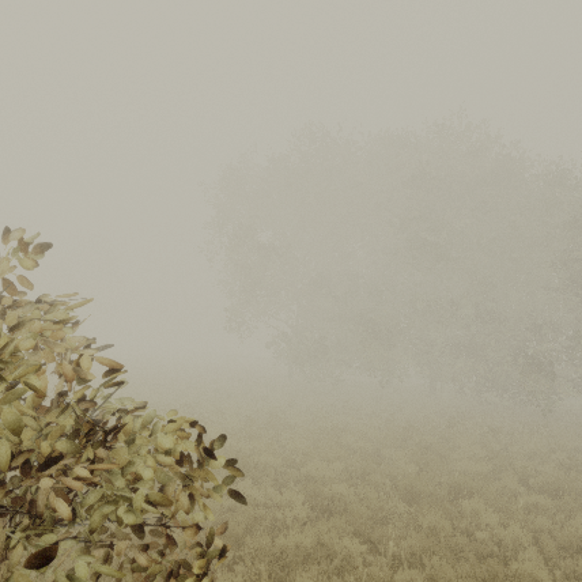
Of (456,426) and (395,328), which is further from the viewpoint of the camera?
(395,328)

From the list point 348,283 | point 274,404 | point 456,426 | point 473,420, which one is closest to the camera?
point 456,426

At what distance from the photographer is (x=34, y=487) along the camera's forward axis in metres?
2.98

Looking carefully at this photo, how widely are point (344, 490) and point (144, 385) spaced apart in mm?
18147

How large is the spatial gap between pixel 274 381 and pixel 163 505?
28.4 metres

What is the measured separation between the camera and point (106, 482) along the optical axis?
288cm

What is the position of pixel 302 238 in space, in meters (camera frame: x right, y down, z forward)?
(0.78, -3.87, 32.62)

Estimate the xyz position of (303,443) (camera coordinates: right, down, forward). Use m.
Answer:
(0.36, 4.66, 13.17)

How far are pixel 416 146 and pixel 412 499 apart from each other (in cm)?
2209

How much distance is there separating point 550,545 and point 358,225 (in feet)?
76.9

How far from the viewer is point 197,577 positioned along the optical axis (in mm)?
3306

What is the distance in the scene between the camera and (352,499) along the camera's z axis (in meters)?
8.31

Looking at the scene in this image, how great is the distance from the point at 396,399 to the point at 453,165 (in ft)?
45.4

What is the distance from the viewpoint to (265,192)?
29.7 m

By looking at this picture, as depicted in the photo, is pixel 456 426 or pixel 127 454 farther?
pixel 456 426

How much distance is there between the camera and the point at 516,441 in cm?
1513

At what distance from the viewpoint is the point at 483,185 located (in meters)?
23.1

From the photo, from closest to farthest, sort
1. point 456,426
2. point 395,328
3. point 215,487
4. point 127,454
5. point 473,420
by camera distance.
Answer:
1. point 127,454
2. point 215,487
3. point 456,426
4. point 473,420
5. point 395,328

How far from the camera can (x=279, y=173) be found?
29317 mm

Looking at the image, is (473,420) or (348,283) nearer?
(473,420)

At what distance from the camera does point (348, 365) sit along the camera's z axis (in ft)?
88.5
